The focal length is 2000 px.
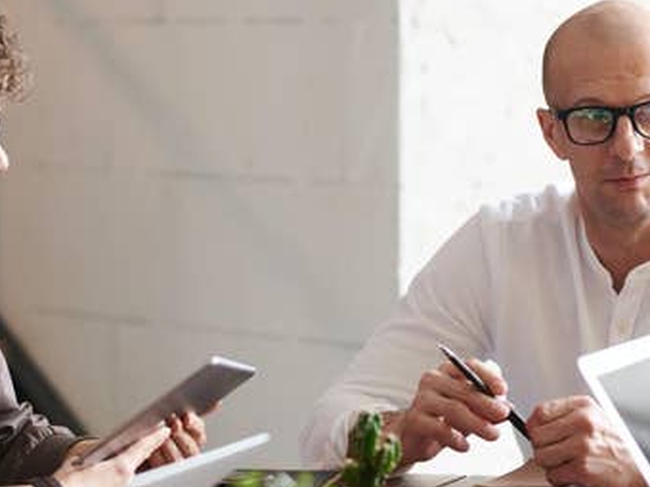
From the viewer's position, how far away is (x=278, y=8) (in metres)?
3.80

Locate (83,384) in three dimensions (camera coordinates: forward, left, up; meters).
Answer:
(4.27, 0.52, -0.30)

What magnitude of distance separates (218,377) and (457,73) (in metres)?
1.47

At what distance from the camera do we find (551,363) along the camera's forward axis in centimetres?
295

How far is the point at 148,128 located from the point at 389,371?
49.6 inches

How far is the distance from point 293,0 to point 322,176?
0.34 meters

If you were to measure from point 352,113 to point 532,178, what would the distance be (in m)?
0.41

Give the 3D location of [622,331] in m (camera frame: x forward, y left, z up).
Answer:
(2.90, -0.43, -0.13)

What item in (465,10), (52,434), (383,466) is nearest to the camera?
(383,466)

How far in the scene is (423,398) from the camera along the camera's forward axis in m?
2.55

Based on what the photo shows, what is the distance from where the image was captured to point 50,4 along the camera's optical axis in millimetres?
4200

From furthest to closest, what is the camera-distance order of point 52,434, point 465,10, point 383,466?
point 465,10 > point 52,434 > point 383,466

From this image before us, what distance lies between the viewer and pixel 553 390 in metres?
2.94

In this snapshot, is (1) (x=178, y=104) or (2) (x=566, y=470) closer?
(2) (x=566, y=470)

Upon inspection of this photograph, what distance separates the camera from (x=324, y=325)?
3804 mm

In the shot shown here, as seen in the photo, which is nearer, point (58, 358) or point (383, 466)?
point (383, 466)

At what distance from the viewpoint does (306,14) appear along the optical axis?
12.3 ft

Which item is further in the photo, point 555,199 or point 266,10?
point 266,10

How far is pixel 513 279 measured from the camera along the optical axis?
2986mm

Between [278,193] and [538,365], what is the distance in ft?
3.35

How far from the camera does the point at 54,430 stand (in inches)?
106

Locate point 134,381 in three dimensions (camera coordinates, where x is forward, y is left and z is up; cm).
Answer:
(416, 39, -29)

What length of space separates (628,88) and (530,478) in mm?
659
